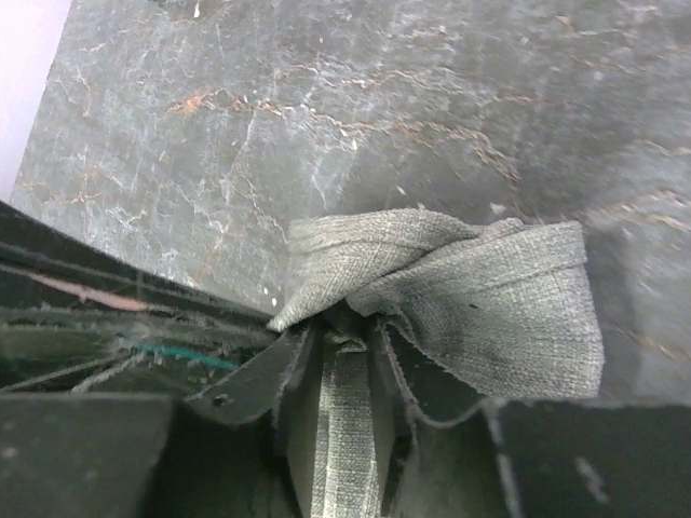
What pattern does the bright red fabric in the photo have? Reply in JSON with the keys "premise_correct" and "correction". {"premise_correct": false, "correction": "The fabric is grey, not bright red, and has a plain woven texture."}
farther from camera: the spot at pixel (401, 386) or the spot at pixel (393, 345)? It would be the spot at pixel (393, 345).
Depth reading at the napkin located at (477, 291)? Maybe 125 millimetres.
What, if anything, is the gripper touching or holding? A folded piece of cloth
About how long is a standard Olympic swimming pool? 50 metres
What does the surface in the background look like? Dark grey with pale, brownish veins, like marble
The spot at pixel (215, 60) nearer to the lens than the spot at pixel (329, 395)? no
